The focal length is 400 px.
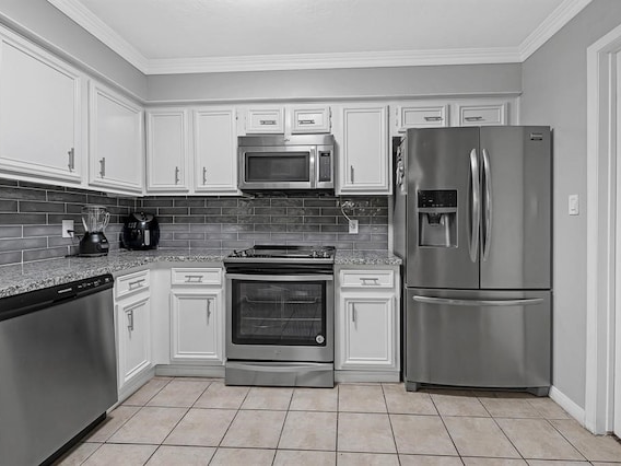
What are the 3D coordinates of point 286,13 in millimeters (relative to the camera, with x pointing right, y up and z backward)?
(-144, 1345, -2436)

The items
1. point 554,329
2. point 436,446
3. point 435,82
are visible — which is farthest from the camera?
point 435,82

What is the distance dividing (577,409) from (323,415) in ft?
4.78

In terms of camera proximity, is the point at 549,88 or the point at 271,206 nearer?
the point at 549,88

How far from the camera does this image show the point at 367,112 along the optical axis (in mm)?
3104

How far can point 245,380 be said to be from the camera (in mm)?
2796

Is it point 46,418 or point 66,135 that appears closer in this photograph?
point 46,418

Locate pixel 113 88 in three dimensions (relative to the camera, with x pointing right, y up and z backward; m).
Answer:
(-1.39, 1.02, -2.82)

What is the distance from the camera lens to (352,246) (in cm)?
344

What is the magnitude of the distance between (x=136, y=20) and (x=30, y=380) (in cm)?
215

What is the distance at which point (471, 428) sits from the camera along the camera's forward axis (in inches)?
86.3

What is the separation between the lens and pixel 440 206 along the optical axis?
258 cm

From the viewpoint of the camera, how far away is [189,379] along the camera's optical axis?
9.61 feet

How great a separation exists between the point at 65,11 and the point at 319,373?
272 cm

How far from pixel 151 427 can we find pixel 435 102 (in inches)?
115

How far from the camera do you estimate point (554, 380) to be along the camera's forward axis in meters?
2.50

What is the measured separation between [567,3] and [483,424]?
2473 millimetres

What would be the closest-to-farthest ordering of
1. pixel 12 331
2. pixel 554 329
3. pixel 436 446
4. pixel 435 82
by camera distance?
pixel 12 331
pixel 436 446
pixel 554 329
pixel 435 82

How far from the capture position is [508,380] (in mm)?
2545

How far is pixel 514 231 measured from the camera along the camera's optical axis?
8.21 feet

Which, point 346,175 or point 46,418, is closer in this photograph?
point 46,418

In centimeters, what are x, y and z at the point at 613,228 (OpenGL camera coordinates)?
(159, 3, -205)

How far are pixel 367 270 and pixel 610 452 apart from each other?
1.61m
